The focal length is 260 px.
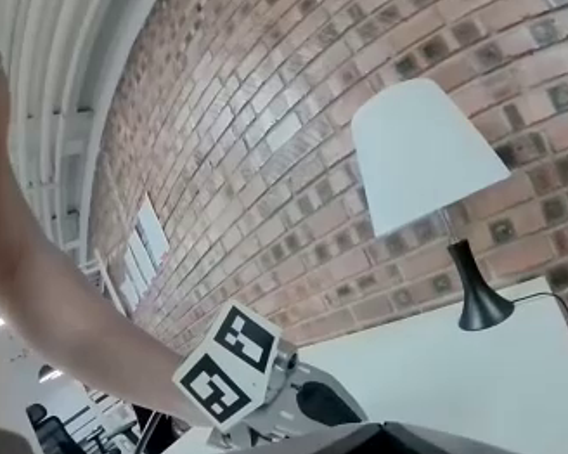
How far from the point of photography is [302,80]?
0.63 m

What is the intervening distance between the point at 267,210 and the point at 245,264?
0.714 feet

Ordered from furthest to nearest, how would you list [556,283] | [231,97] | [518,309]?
1. [231,97]
2. [556,283]
3. [518,309]

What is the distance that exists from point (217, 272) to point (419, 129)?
886mm

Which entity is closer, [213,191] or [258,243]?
[258,243]

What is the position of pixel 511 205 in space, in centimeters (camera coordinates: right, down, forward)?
(38.6, -6.3, 35.2)

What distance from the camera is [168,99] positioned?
1.06 metres

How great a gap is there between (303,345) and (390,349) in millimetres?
425

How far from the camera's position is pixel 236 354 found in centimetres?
19.9

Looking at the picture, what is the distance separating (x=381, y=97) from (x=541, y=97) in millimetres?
295

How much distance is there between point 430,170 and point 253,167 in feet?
1.89

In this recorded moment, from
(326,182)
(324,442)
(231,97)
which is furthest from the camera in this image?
(231,97)

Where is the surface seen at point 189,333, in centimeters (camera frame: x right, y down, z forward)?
(-52.6, 53.0, 136.5)

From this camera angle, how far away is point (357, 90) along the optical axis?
0.54 metres

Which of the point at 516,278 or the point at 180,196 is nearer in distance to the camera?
the point at 516,278

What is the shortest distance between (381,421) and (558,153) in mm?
510

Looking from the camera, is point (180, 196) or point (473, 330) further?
point (180, 196)

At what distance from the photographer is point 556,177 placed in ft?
0.96

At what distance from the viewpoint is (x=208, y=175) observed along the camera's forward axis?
0.94 meters

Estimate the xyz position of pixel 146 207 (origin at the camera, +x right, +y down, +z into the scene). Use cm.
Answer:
(-67.7, -11.5, 135.0)

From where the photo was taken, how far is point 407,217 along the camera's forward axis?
0.28 metres

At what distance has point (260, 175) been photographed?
768 millimetres

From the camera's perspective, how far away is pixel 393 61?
475mm
